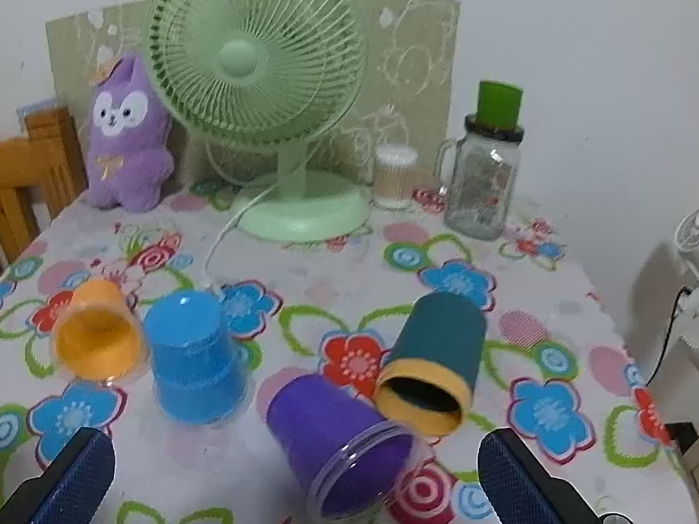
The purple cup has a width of 5.9 centimetres.
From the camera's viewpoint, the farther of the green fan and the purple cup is the green fan.
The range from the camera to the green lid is 40.4 centimetres.
